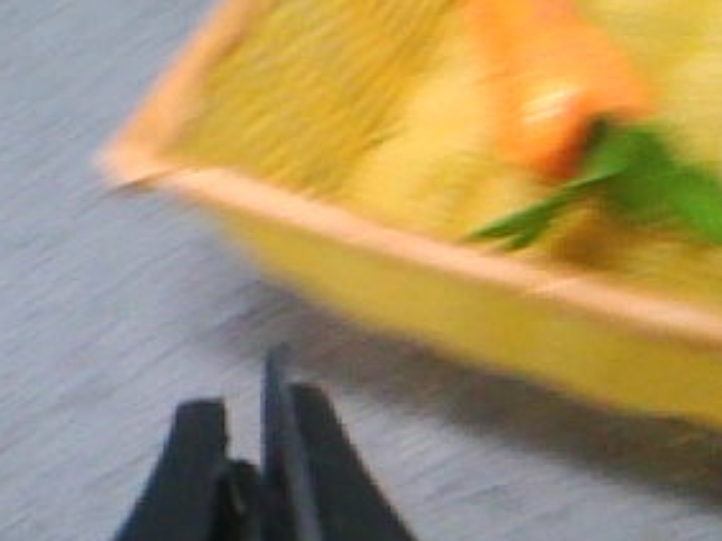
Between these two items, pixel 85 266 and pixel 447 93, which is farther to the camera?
pixel 447 93

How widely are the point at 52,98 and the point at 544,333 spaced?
0.223 metres

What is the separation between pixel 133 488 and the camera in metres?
0.338

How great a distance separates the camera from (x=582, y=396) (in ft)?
1.190

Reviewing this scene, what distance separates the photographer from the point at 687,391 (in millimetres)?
311

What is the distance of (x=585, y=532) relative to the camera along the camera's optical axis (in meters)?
0.334

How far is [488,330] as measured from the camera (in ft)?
1.031

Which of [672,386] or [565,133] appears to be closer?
[672,386]

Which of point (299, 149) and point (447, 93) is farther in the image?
point (447, 93)

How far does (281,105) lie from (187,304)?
67 millimetres

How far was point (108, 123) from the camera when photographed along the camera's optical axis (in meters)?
0.434

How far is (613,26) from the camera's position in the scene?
0.458 metres

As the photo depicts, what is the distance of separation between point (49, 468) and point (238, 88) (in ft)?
0.383

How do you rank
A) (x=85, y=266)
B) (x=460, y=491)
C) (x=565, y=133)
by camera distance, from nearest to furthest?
1. (x=460, y=491)
2. (x=565, y=133)
3. (x=85, y=266)

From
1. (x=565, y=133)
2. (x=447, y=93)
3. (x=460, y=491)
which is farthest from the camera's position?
(x=447, y=93)

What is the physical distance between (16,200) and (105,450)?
0.347 ft

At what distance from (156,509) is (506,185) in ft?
1.018

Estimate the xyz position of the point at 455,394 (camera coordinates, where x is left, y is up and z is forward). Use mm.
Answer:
(-26, -34, 362)

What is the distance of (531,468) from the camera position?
346 mm

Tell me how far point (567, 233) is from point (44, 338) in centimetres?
15.8

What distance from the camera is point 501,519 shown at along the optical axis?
0.336 m

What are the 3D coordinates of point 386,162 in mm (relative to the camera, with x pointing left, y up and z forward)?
(-8, 34, 398)

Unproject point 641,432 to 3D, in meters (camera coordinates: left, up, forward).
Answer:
(-0.074, -0.043, 0.354)
